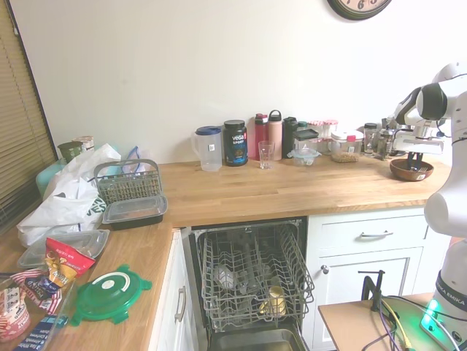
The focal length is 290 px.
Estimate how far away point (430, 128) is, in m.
1.21
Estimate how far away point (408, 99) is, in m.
1.07
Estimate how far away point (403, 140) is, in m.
1.27
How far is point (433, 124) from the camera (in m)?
1.12
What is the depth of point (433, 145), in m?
1.25
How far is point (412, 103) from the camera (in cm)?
102.4
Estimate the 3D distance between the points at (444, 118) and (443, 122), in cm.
1.5
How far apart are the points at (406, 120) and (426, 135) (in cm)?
15.0
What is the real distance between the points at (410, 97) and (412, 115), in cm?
11.7
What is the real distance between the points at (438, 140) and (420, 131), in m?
0.09
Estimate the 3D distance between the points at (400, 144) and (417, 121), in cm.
16.4
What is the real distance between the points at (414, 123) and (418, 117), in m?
0.03
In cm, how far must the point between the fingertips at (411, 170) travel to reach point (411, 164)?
3.8
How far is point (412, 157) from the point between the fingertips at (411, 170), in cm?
6.7
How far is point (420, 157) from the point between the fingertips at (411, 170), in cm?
7.1
